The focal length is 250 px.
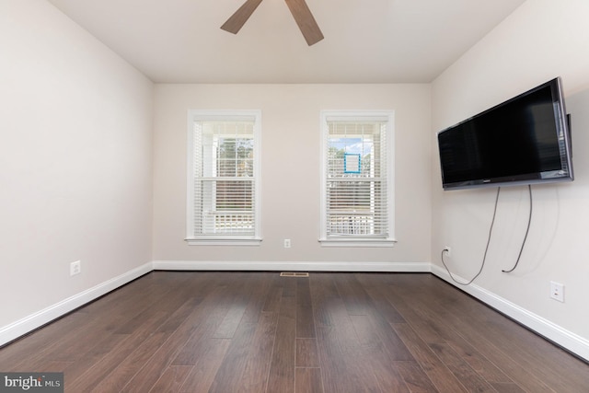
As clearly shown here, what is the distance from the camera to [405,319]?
2156mm

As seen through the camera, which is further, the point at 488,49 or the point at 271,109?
the point at 271,109

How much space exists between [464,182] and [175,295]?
10.6 feet

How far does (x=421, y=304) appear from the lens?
8.19 ft

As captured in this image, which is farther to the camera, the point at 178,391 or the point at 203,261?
the point at 203,261

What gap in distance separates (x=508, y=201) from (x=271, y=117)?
9.35 feet

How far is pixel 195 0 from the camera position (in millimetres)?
2059

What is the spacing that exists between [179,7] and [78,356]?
2.72 meters

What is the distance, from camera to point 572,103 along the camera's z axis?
1.75 meters

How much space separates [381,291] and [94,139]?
3.44 metres

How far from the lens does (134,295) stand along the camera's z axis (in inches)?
106

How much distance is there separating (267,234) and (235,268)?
660 millimetres

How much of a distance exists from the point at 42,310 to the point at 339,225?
3162 millimetres

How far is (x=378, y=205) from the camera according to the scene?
144 inches

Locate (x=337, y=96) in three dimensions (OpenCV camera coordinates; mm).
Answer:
(605, -1419, 3580)

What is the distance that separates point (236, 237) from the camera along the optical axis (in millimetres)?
3596

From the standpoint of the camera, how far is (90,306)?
94.9 inches

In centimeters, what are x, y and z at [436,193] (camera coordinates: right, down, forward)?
(193, -4, 343)

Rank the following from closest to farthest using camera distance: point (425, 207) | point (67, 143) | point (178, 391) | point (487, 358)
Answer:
point (178, 391)
point (487, 358)
point (67, 143)
point (425, 207)

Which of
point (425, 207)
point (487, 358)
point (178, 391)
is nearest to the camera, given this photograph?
point (178, 391)

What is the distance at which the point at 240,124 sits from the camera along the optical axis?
12.0 ft

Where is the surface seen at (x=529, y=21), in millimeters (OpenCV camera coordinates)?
(1918, -1426, 2064)

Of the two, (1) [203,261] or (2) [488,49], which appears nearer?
(2) [488,49]
